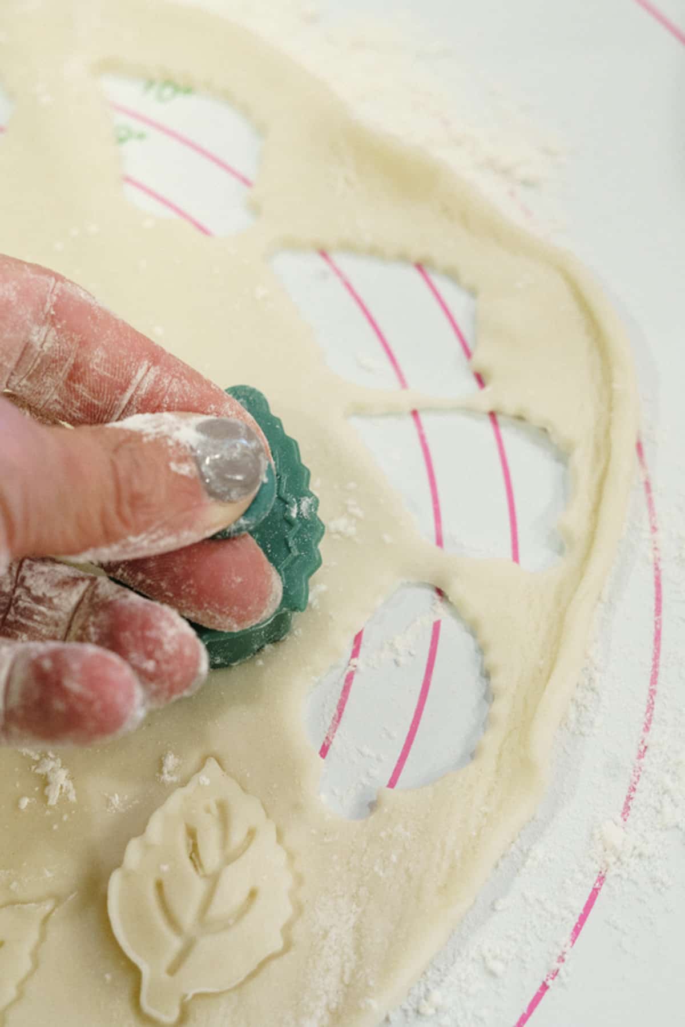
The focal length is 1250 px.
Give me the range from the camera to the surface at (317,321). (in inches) roughly 10.1 inches
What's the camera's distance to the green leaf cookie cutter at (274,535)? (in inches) roughly 8.2 inches
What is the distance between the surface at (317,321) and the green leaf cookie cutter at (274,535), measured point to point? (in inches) roughly 2.5 inches
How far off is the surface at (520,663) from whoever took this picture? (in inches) roughly 8.6 inches
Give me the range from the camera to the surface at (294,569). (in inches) roughly 8.2 inches
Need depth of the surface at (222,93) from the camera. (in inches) roughly 11.1 inches
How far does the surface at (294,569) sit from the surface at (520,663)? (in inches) roughly 1.7 inches
